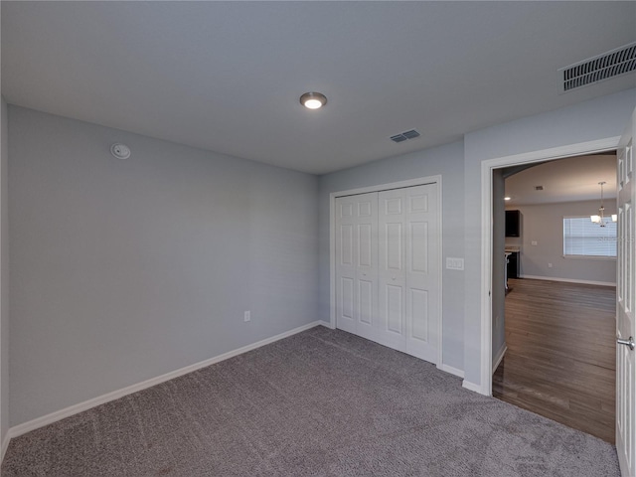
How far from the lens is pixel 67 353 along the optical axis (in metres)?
2.12

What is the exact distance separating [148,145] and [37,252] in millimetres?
1256

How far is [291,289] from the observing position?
12.6 ft

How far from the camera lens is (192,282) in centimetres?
282

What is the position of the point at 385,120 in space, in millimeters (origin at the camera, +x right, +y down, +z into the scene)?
(570, -1001, 2221)

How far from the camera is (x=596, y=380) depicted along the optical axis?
2.64 metres

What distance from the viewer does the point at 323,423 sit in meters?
2.03

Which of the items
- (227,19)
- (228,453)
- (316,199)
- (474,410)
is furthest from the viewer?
(316,199)

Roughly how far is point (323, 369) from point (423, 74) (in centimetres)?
279

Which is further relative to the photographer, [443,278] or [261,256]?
[261,256]

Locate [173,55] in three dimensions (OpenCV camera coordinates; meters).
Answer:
(-0.78, -0.99, 1.41)

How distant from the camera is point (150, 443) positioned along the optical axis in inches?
72.8

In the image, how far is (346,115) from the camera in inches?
83.7

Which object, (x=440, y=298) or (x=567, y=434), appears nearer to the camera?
(x=567, y=434)

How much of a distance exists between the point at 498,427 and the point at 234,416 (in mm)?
2049

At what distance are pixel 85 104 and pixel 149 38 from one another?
1.09 metres

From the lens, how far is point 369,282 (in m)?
3.66

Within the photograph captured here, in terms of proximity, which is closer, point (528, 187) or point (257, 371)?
point (257, 371)

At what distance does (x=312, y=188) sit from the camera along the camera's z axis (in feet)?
13.7

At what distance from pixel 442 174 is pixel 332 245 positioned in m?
1.87

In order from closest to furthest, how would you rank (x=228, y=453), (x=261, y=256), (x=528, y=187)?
(x=228, y=453)
(x=261, y=256)
(x=528, y=187)

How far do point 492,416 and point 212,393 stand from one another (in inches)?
94.8

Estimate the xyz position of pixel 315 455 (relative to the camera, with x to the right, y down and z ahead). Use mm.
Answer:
(-17, 1447, 1741)
